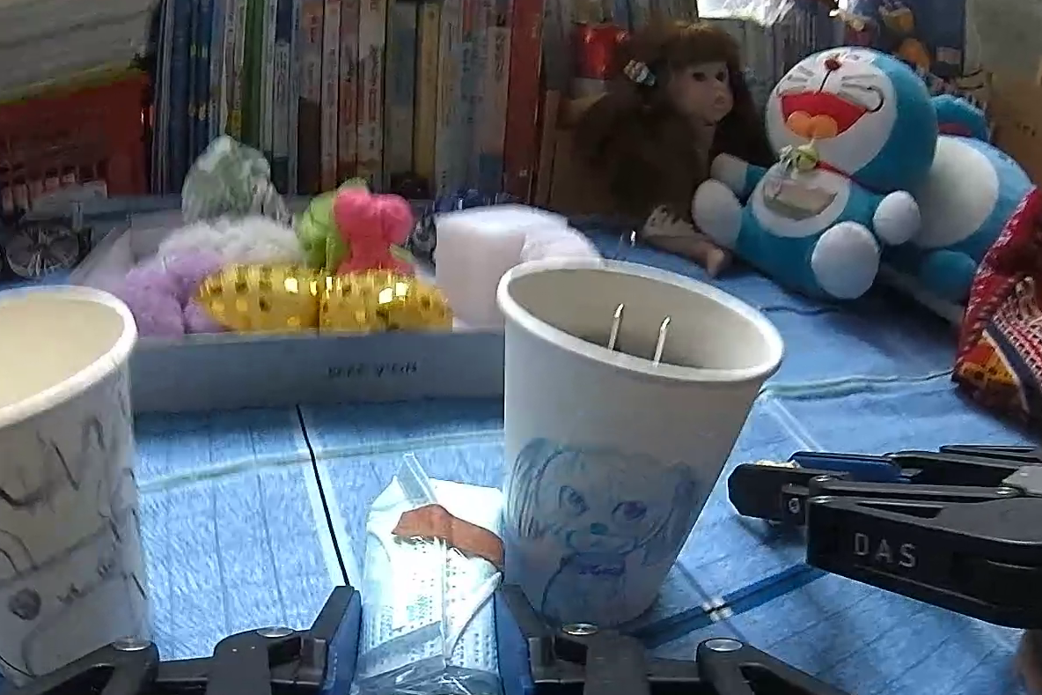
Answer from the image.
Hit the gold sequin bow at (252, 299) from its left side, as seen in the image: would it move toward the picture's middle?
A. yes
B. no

A

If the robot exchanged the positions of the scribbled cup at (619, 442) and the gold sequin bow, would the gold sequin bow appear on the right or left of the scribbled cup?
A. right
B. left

A

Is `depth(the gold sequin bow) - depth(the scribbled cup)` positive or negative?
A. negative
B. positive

B

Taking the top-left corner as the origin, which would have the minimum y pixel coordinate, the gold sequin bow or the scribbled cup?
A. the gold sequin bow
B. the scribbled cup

A

